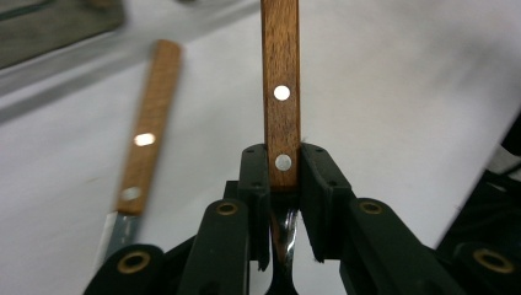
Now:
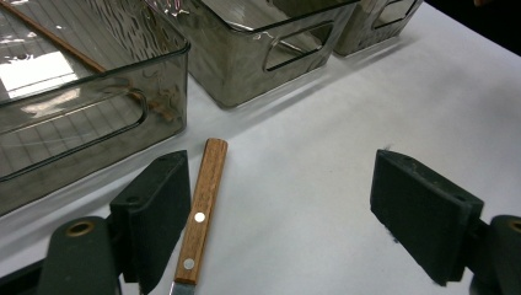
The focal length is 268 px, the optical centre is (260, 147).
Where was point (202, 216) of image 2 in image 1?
[149, 139]
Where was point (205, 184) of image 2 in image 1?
[152, 99]
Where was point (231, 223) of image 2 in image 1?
[186, 146]
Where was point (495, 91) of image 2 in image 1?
[495, 16]
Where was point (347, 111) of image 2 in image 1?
[334, 22]
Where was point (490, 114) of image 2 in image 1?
[483, 43]
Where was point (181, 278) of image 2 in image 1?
[122, 208]
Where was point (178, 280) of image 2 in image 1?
[120, 210]
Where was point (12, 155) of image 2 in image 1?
out of view
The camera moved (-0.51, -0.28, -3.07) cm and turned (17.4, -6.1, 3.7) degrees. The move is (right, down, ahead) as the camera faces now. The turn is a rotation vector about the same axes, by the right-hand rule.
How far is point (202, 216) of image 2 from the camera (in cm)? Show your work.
Same point in image 1: (149, 139)
Lens distortion: small
Corrected for the turn = (149, 139) rotated by (-17.4, 6.1, -3.7) degrees = (180, 227)
Disparity in x = 180 - 202 = -22 px
Pixels from centre = 180 - 260 = -80 px
Depth = (focal length · move right - pixels from centre · move ahead) / disparity = (268 · (-0.51) - (-80) · (-3.07)) / (-22) = (-136.68 - 245.6) / (-22) = -382.28 / (-22) = 17.4 cm
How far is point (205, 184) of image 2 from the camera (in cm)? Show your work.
Same point in image 1: (152, 99)
Lens distortion: small
Corrected for the turn = (152, 99) rotated by (-17.4, 6.1, -3.7) degrees = (184, 187)
Disparity in x = 184 - 205 = -21 px
Pixels from centre = 184 - 260 = -76 px
Depth = (focal length · move right - pixels from centre · move ahead) / disparity = (268 · (-0.51) - (-76) · (-3.07)) / (-21) = (-136.68 - 233.32) / (-21) = -370 / (-21) = 17.6 cm
